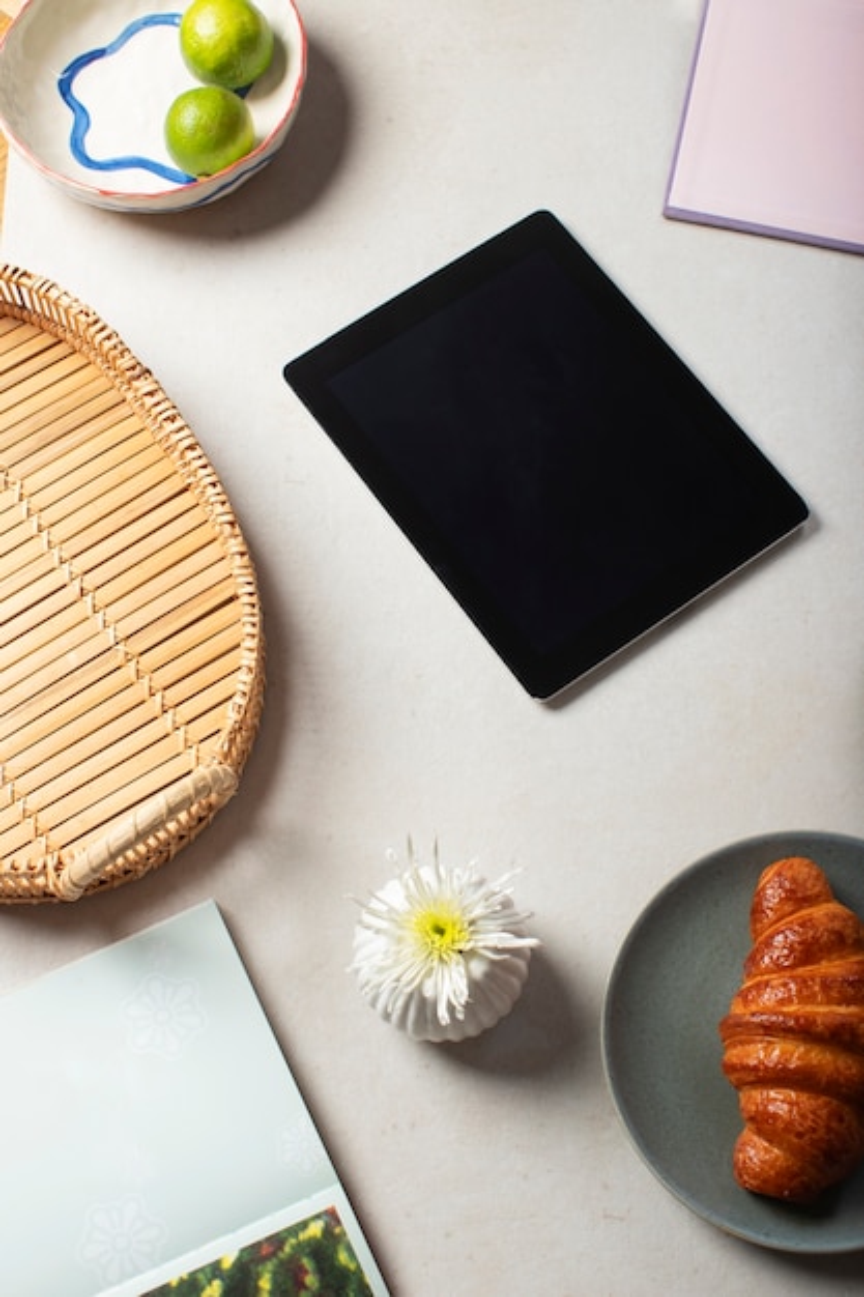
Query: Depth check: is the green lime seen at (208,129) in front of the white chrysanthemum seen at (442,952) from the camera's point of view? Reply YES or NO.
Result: NO
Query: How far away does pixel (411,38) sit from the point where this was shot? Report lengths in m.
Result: 1.317 m
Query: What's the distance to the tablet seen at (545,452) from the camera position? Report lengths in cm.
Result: 122.1 cm
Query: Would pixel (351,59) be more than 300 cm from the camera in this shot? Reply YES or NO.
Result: NO
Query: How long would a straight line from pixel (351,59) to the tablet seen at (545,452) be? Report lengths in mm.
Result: 291 mm
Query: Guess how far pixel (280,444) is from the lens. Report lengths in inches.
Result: 48.5 in
